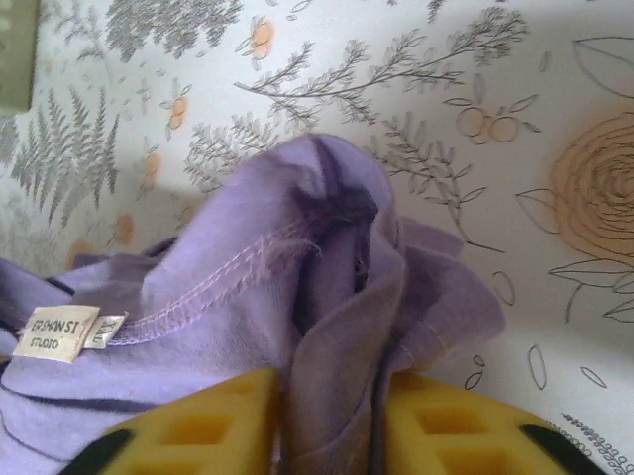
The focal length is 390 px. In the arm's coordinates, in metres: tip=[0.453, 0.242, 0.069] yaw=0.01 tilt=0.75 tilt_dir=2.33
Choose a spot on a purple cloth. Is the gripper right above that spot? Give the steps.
Purple cloth: at (298, 274)
Going straight down, the gripper lands at: (324, 384)
Gap right in the image ≈ -0.011 m
Gap up in the image ≈ 0.026 m
Image right, in the arm's axes = (cos(yaw), sin(yaw)) = (cos(0.01), sin(0.01)) = (1.000, 0.010)
Image up, in the arm's axes = (-sin(yaw), cos(yaw)) = (-0.010, 1.000)
Move = gap right × image right + gap up × image up = -0.011 × (1.000, 0.010) + 0.026 × (-0.010, 1.000) = (-0.011, 0.026) m
Goal = tip + move = (0.453, 0.242) + (-0.011, 0.026) = (0.442, 0.268) m
Length of the move = √((-0.011)² + 0.026²) = 0.028 m
Lined up (within 0.02 m)? 0.028 ≥ 0.02, so no
